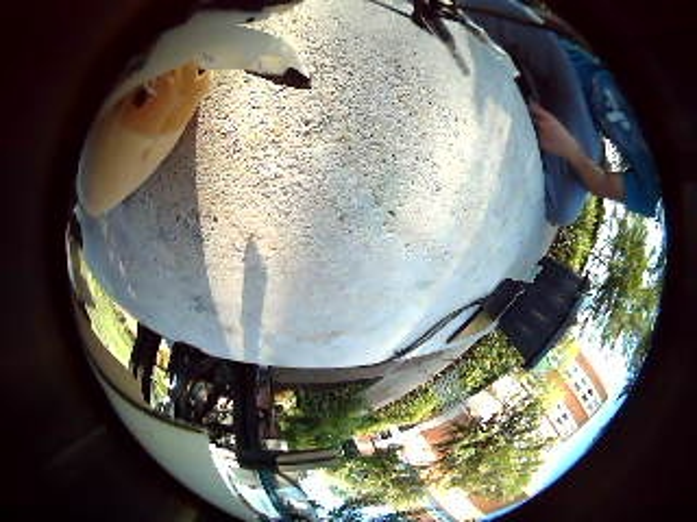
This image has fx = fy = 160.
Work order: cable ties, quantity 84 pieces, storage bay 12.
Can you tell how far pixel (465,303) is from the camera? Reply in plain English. Maybe 29.8 centimeters.
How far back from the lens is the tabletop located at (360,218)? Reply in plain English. Around 13.1 centimeters.
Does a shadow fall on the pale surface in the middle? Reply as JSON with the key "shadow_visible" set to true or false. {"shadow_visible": true}
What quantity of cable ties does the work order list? 84 pieces
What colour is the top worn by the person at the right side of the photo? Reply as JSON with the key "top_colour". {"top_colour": "blue"}
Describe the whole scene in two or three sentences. This is a wide fisheye view of a sunlit outdoor scene, with a pale speckled surface filling the middle. A person is partly visible at the right, and a curved cream-coloured object is at the upper left. Greenery and a building can be seen beyond the surface.
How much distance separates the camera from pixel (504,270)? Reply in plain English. 31.6 centimeters, roughly.
